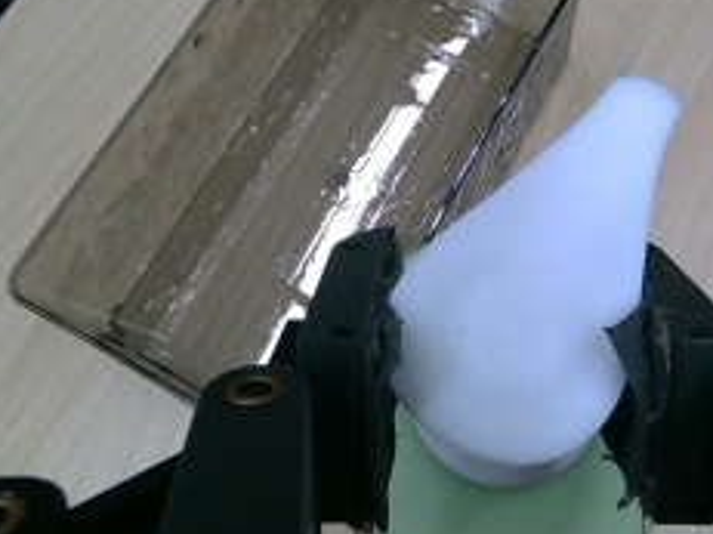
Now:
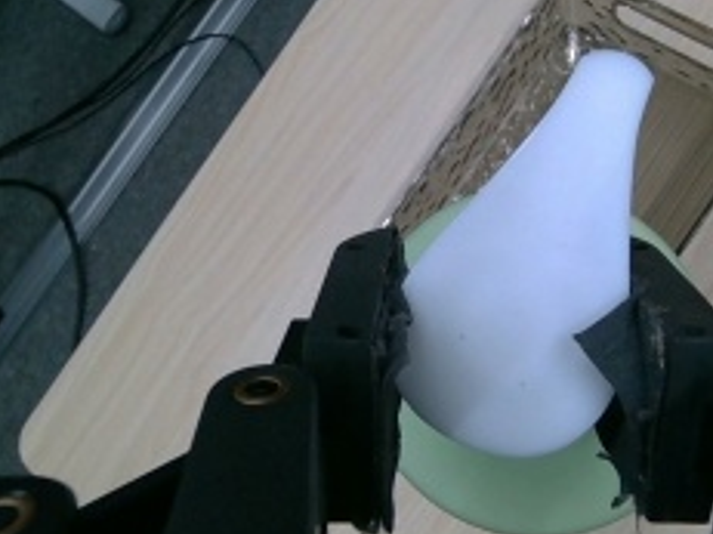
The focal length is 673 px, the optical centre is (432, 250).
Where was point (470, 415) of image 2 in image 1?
moved
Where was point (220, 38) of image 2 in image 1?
hidden
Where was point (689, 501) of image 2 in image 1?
on the gripper
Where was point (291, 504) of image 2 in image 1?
on the gripper
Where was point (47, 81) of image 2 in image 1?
out of view
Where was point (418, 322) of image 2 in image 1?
moved
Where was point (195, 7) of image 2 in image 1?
out of view
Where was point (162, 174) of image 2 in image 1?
out of view
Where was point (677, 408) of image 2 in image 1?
on the gripper
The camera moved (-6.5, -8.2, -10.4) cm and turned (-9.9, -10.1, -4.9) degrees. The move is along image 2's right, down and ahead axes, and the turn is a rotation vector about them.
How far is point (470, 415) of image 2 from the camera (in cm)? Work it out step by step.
Match in image 1: it moved, so can't triangulate
Depth ≈ 10.0 cm
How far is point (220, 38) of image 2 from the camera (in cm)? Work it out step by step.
Match in image 1: hidden, so can't triangulate
Depth ≈ 128.2 cm
